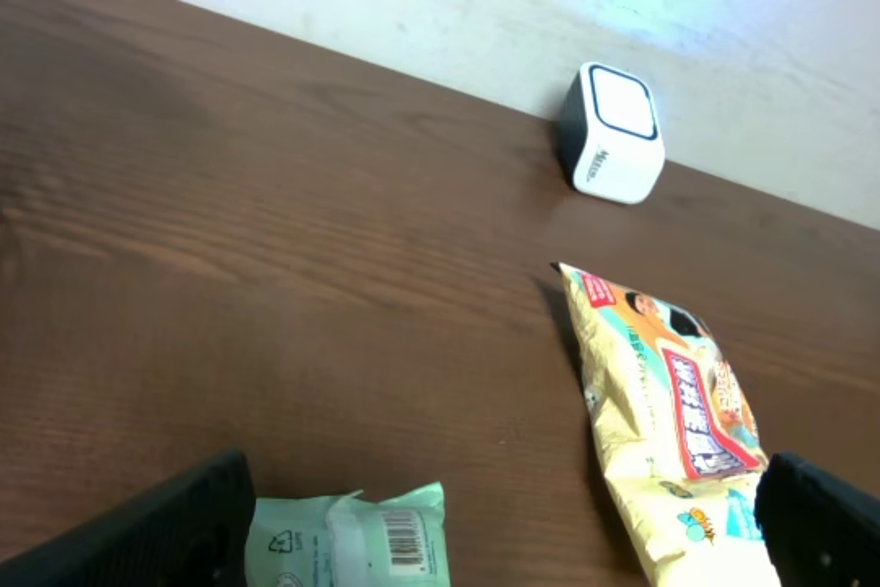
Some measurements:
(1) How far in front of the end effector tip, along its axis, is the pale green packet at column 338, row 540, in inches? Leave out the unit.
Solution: 2.4
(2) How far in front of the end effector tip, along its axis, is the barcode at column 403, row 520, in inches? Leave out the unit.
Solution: 3.0
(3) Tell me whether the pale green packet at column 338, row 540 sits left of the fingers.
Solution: Yes
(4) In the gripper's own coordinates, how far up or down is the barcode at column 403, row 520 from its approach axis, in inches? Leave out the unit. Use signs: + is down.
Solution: 3.9
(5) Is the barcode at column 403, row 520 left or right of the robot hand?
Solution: left
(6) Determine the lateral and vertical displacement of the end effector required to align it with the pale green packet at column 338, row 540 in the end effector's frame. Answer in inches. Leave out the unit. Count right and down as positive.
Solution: -2.3, 3.6
